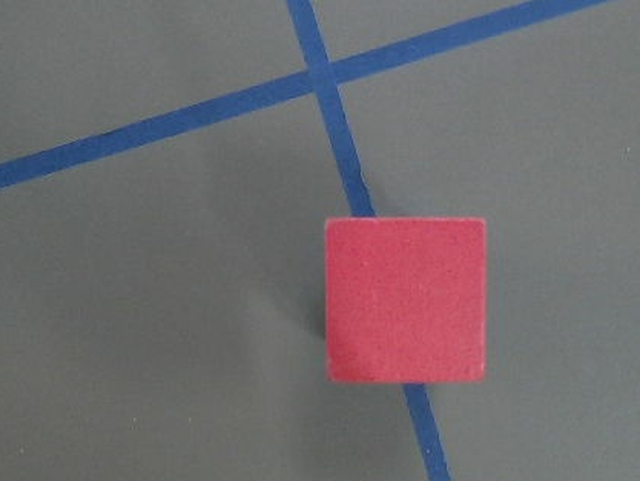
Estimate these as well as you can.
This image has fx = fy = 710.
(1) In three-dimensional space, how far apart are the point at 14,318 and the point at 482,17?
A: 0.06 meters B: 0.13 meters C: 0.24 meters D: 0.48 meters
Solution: C
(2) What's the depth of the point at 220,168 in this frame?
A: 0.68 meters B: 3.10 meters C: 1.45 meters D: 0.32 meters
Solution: D
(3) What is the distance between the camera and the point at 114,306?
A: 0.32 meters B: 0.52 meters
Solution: A
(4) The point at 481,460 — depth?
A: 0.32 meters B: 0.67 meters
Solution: A
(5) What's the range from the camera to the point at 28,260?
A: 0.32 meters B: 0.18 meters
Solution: A
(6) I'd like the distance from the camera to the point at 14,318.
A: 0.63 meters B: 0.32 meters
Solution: B
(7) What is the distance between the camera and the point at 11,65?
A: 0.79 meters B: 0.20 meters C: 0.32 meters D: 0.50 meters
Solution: C
